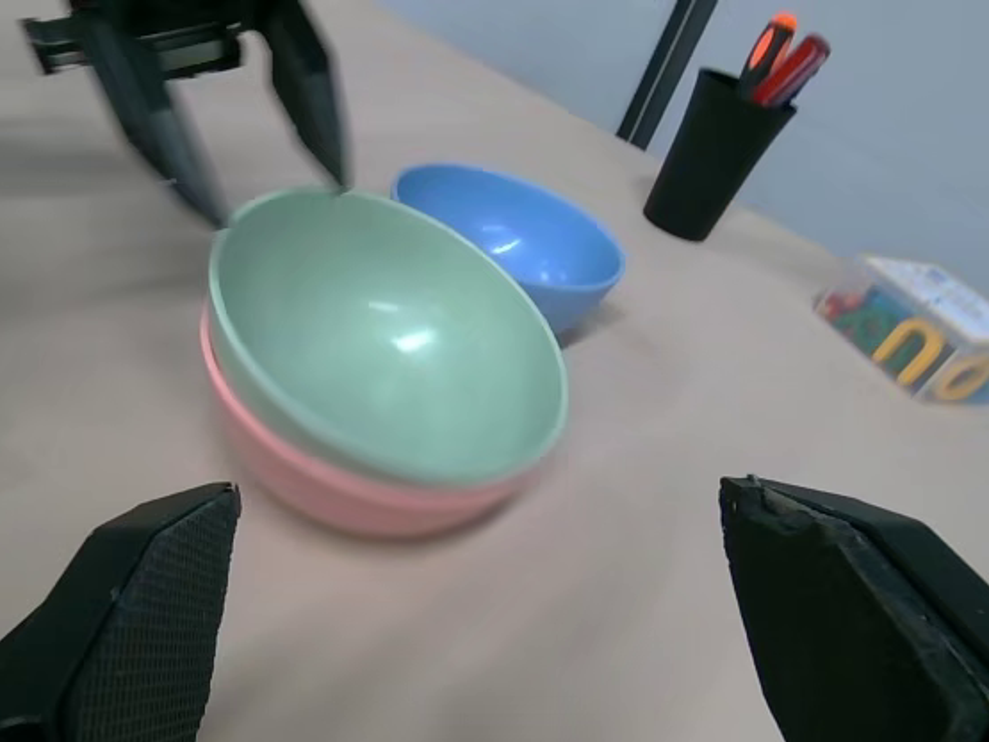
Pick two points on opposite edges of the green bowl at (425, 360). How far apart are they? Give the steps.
Physical size ≈ 13.1 cm
Endpoints: (211, 260), (562, 424)
Size in pixels = sqrt((562 - 211)^2 + (424 - 260)^2) = 387 px
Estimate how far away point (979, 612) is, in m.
0.06
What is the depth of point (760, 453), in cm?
37.8
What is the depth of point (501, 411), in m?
0.29
